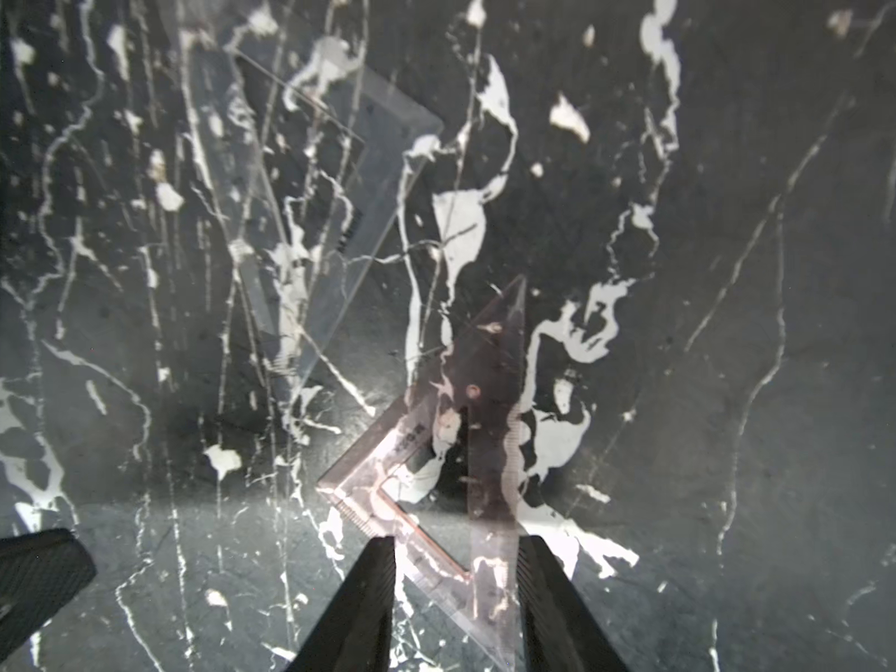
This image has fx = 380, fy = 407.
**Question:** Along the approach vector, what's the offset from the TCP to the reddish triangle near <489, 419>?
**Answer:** ~1.1 inches

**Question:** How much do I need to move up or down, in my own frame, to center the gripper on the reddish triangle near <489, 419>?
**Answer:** Up 0.7 inches

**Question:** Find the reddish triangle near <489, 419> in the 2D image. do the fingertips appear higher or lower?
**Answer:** Lower

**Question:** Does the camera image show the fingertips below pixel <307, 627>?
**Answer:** No

